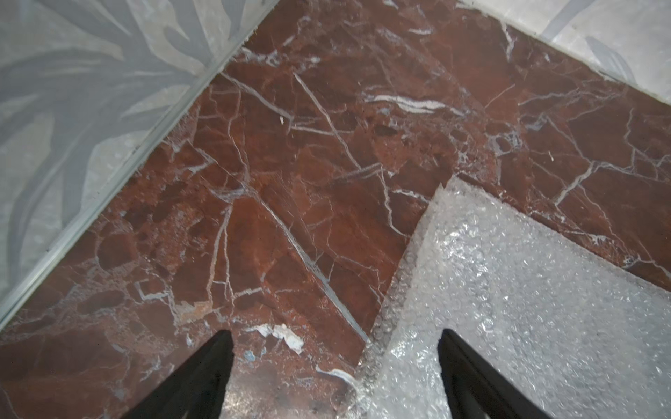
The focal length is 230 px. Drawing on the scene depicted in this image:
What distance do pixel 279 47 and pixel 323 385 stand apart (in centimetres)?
35.4

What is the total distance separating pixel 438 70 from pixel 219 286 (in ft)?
1.14

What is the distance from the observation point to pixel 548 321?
233 mm

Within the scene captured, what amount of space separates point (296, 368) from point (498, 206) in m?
0.26

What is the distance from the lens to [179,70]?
30.4cm

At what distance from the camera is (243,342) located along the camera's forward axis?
0.699 feet

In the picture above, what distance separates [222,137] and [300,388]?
247mm

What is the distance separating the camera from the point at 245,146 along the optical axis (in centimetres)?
26.0

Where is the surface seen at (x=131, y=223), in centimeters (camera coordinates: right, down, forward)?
(-20.1, 1.4, 23.3)

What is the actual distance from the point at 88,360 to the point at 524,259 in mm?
422

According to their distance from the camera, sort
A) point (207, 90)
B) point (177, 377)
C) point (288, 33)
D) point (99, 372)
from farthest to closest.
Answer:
point (288, 33) → point (207, 90) → point (99, 372) → point (177, 377)

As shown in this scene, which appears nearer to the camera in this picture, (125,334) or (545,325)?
(125,334)

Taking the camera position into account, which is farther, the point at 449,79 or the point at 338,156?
the point at 449,79

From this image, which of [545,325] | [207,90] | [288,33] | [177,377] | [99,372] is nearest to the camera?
[177,377]

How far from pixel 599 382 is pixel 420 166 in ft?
0.84

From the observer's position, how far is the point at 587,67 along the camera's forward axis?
0.32 meters

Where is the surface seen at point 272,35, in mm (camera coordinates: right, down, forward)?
(-78, -206, 299)

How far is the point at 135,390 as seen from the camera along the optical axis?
7.85 inches

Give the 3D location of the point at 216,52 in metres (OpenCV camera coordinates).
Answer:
(-0.169, -0.209, 0.338)

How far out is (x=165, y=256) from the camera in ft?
0.74

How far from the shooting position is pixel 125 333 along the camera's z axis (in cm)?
20.9

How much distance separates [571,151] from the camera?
28.4cm

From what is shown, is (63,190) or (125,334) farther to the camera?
(63,190)
